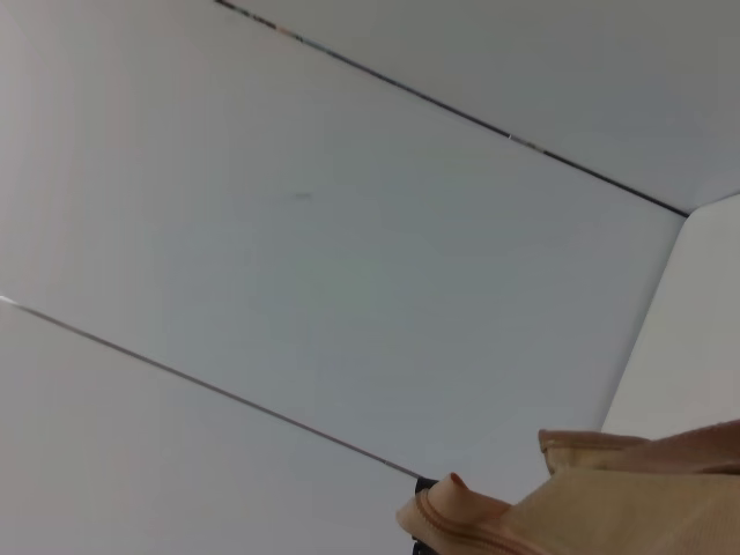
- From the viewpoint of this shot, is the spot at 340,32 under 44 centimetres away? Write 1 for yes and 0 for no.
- 0
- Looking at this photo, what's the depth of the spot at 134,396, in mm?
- About 761 millimetres.
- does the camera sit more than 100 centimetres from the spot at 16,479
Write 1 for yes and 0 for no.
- 0
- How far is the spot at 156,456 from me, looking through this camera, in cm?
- Roughly 75.9 centimetres.
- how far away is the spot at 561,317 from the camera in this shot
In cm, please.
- Its depth is about 80.0 centimetres.
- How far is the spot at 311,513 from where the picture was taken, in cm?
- It's roughly 76.7 centimetres from the lens.
